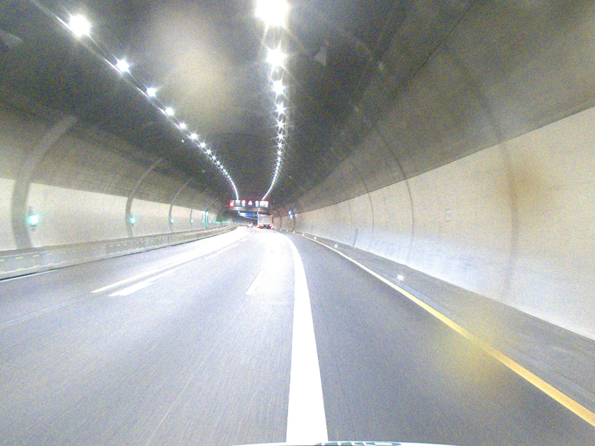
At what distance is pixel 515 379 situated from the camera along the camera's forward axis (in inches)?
239

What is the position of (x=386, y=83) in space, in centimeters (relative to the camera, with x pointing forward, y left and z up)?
(1661, -247, 372)

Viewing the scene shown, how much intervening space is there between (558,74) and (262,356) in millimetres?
5605

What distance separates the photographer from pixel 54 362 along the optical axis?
6590 millimetres

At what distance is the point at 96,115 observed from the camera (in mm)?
29759

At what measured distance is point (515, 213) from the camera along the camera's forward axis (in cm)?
1153

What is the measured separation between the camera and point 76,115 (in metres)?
28.2

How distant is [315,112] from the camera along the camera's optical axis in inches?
1113

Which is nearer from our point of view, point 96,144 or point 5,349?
point 5,349

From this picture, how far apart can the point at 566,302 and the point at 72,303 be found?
857 centimetres

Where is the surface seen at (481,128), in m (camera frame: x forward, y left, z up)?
(12.32, -3.81, 1.86)

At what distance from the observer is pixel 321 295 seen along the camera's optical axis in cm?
1278

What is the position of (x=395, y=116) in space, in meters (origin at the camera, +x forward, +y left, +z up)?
(18.15, -2.99, 3.09)

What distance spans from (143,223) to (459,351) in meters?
48.4

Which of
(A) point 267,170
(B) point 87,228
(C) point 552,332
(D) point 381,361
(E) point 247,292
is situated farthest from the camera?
(A) point 267,170

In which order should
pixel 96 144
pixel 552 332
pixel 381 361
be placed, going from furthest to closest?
pixel 96 144
pixel 552 332
pixel 381 361

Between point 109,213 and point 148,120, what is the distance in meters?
9.55

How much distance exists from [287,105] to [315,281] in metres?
15.7

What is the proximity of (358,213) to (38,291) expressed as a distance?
2704 cm

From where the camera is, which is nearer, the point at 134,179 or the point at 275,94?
the point at 275,94

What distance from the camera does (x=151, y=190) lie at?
53.6 metres

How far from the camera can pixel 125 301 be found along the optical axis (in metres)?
11.4
